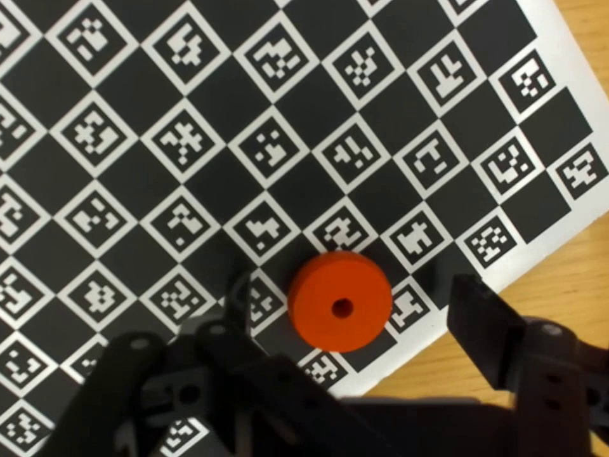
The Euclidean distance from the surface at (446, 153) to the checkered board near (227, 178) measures 3.0 inches.
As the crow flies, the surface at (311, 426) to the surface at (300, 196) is 3.7 inches.
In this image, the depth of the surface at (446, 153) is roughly 6.6 inches.
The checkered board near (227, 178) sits 6.2 inches from the camera.
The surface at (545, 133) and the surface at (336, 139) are 2.9 inches apart.
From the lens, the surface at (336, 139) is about 6.3 inches away.
